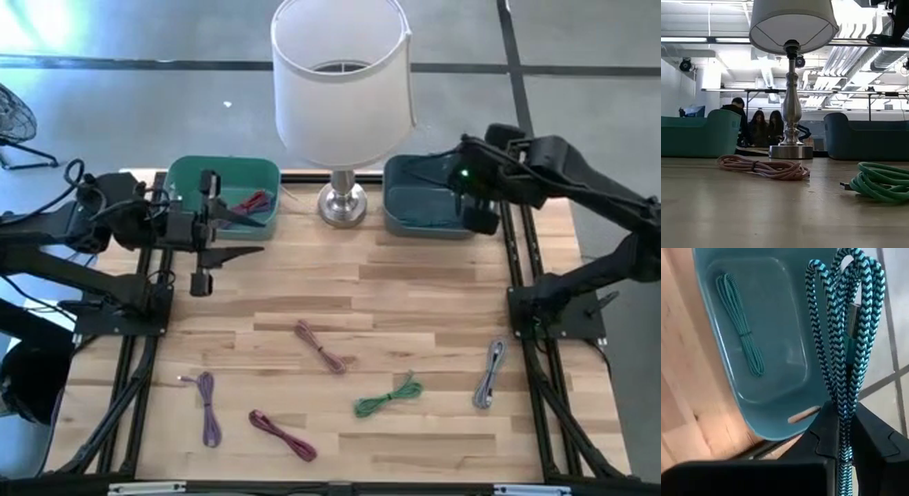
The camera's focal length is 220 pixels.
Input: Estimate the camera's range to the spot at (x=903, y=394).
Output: 2.04 metres
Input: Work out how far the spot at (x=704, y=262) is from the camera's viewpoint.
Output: 0.34 metres
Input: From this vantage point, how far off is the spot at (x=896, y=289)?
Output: 1.78 metres
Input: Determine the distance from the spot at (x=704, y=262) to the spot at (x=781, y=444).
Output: 0.33 metres
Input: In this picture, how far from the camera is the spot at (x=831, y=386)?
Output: 0.09 metres
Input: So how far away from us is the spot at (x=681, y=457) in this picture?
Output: 0.37 metres
